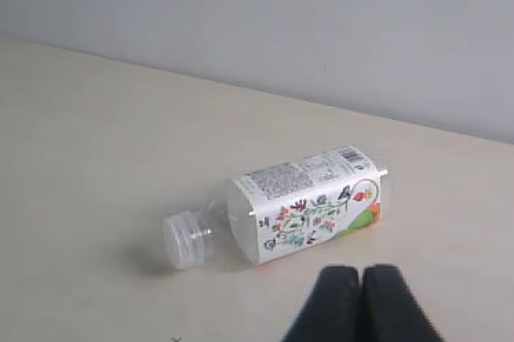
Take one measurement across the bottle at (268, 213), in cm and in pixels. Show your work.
True size: about 18.3 cm
Edges: (165, 248), (386, 174)
Size in the image = sqrt((386 - 165)^2 + (248 - 174)^2) = 233 px
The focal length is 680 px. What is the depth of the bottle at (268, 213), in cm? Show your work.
Depth = focal length * true size / size in the image = 680 * 18.3 / 233 = 53.4 cm
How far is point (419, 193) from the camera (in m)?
0.635
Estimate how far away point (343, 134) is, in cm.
74.2
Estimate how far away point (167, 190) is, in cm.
63.4
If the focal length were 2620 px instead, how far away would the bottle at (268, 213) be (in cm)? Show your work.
Depth = focal length * true size / size in the image = 2620 * 18.3 / 233 = 205.8 cm
